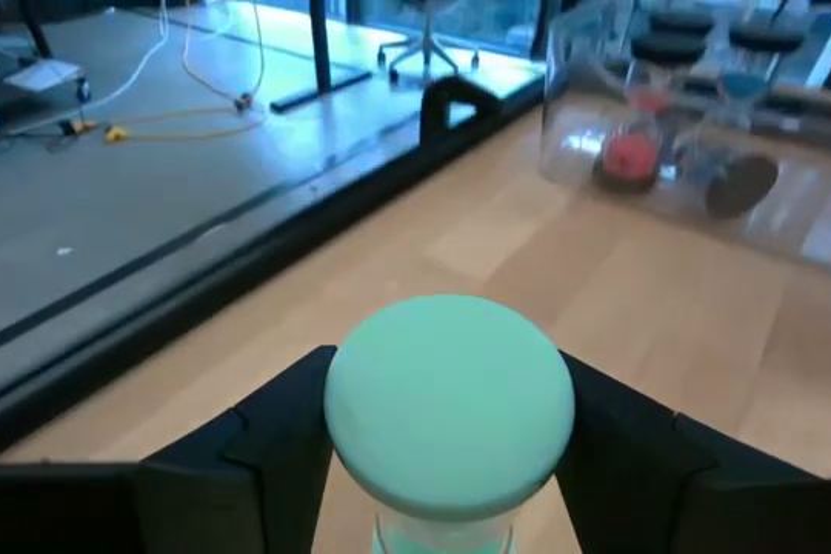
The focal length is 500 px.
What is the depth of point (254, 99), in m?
2.780
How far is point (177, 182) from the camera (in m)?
2.111
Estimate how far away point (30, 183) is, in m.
2.098
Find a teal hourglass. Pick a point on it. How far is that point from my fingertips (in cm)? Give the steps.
Where the fingertips would meet: at (435, 369), depth ≈ 11.0 cm
Teal hourglass: at (448, 403), depth ≈ 8.5 cm
Ahead = object depth - fingertip depth = 8.5 - 11.0 = -2.5 cm
Right of the fingertips ≈ 0.0 cm
Down from the fingertips ≈ 0.2 cm
Total distance = sqrt(ahead^2 + right^2 + down^2) = sqrt((-2.5)^2 + 0.0^2 + 0.2^2) = 2.5 cm
